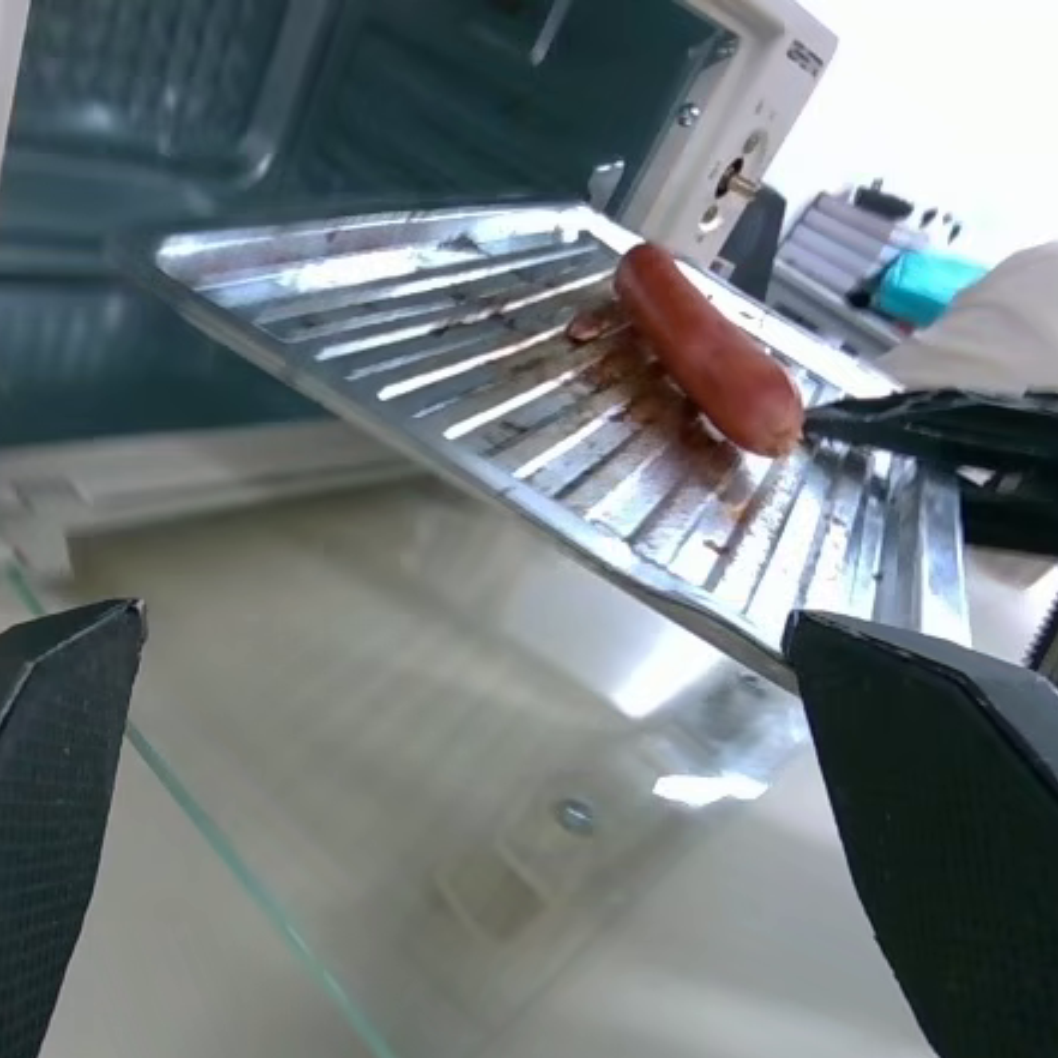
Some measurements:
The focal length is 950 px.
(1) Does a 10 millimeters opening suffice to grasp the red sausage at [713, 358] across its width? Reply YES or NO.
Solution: NO
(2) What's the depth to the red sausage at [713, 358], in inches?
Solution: 10 inches
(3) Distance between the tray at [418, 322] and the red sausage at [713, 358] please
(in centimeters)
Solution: 8 centimeters
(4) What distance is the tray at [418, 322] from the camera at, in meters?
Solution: 0.25 meters
